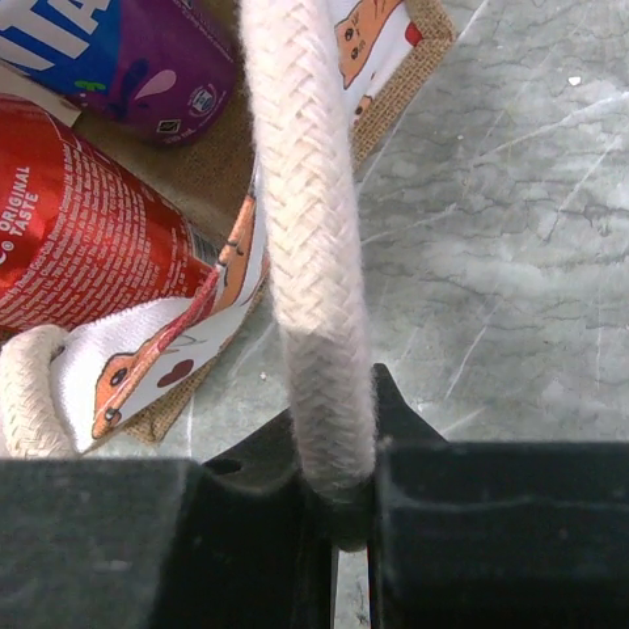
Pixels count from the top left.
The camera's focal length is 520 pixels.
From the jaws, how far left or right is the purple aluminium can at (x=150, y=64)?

8 cm left

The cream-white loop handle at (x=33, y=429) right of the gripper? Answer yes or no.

No

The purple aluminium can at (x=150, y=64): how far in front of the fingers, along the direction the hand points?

Around 11 cm

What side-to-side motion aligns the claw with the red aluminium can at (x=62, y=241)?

8 cm left

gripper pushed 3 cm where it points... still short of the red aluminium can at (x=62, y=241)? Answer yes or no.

No

